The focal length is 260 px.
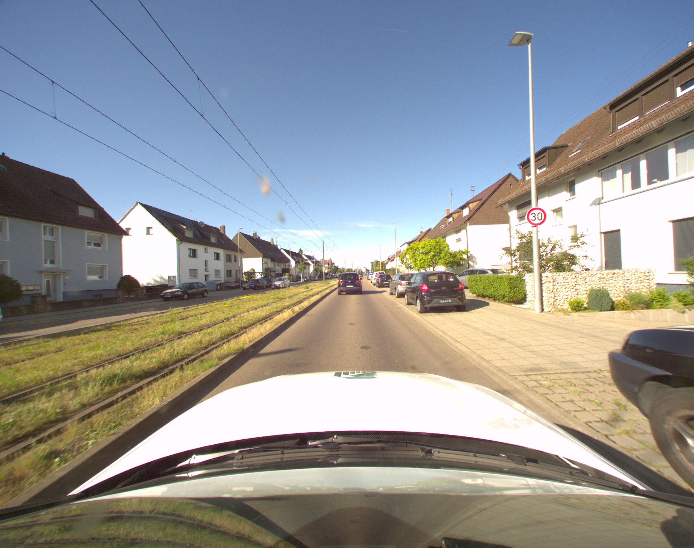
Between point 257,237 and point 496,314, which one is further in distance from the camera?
point 257,237

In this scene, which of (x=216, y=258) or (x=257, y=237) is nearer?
(x=216, y=258)

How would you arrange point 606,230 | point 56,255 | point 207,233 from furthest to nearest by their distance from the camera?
point 207,233 → point 56,255 → point 606,230

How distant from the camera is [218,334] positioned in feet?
21.4

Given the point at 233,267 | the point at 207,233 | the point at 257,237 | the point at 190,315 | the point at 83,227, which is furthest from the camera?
the point at 257,237

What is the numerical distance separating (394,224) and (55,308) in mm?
33718

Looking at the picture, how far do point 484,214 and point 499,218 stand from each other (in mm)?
1551

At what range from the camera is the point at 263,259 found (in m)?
63.3

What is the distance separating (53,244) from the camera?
787 inches

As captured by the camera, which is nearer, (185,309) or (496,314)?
(496,314)

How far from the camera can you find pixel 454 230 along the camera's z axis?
31.1 meters

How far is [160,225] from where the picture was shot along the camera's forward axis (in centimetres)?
3308

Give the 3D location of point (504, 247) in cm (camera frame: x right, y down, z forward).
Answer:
(1574, -254, 2674)

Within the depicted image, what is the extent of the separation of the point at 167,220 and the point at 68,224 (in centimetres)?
1572

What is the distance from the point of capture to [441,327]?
696 centimetres

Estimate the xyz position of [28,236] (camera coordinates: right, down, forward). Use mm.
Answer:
(-22707, -2495, 18234)

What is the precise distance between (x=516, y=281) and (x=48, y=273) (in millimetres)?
30413

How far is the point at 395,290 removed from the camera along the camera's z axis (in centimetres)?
1548

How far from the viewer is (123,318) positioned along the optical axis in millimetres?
11038

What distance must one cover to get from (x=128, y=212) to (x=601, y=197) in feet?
150

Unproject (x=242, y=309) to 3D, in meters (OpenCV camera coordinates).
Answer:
(-4.81, 1.61, 11.39)

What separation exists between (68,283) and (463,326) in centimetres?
2897

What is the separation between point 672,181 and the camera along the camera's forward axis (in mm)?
9572
